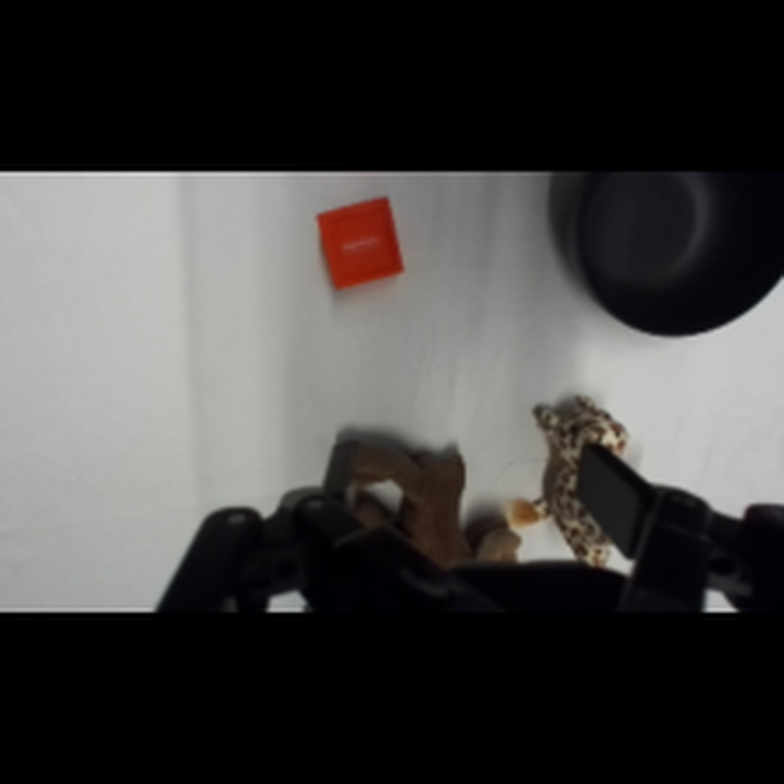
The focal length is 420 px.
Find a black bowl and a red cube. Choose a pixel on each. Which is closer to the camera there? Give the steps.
Black bowl: pixel (673, 246), depth ≈ 37.1 cm
Red cube: pixel (358, 243), depth ≈ 31.8 cm
Compare the depths: 31.8 < 37.1
Closer to the camera: red cube
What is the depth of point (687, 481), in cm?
43.7
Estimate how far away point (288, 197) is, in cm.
35.5
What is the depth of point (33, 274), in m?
0.365
